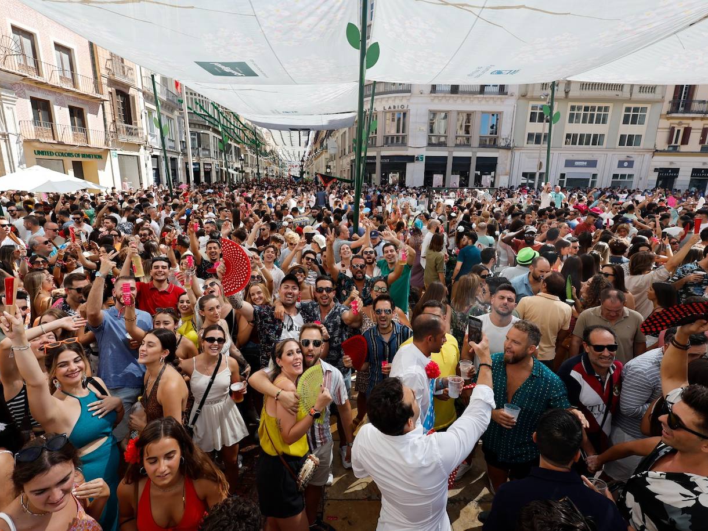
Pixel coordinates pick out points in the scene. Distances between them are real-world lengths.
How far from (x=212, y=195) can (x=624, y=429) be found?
1966 cm

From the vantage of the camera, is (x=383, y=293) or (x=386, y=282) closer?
(x=383, y=293)

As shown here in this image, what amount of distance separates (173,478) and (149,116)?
35.8 metres

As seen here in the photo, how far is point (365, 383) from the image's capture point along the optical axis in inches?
150

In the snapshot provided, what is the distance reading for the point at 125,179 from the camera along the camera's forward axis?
27.1 meters

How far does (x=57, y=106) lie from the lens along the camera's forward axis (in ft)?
66.8

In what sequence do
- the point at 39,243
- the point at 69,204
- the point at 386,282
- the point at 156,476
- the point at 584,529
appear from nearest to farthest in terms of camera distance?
the point at 584,529 → the point at 156,476 → the point at 386,282 → the point at 39,243 → the point at 69,204

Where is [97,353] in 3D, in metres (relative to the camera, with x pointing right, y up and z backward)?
(-2.55, -0.87, -3.59)

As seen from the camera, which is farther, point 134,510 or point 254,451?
point 254,451

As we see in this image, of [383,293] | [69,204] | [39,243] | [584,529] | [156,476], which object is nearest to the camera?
[584,529]

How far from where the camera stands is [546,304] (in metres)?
3.85

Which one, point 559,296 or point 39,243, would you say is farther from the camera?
point 39,243

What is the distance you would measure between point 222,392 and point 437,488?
1942 millimetres

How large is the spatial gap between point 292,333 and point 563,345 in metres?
2.88

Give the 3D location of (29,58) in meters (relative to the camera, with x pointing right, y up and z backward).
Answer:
(-16.73, 10.63, -18.43)

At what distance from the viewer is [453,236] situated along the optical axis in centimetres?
906

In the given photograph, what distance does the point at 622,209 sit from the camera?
1170 centimetres

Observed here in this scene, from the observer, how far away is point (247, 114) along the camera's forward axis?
41.7 ft

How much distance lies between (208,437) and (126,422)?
2.39 ft

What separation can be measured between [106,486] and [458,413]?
10.3 ft

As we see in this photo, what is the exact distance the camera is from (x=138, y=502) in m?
2.08

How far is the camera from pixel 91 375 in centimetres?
288

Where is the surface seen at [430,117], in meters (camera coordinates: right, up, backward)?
(6.95, 13.50, -34.28)
